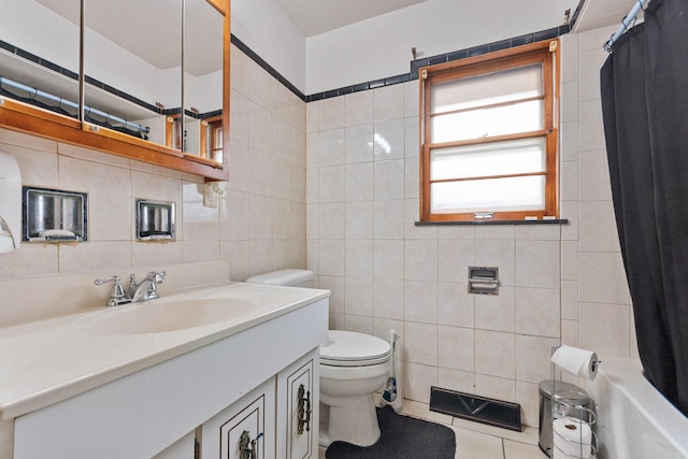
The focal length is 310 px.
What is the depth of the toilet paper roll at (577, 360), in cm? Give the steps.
Edges: (552, 354), (598, 368)
Real span ≈ 21.0 cm
Span in the image = √((598 − 552)² + (368 − 354)²) = 48 px
Depth = focal length × real span / span in the image = 310 × 21.0 / 48 = 135.6 cm
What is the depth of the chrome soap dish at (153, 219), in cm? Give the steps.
Edges: (155, 200), (155, 240)
Real span ≈ 15.4 cm
Span in the image = 240 − 200 = 40 px
Depth = focal length × real span / span in the image = 310 × 15.4 / 40 = 119.3 cm
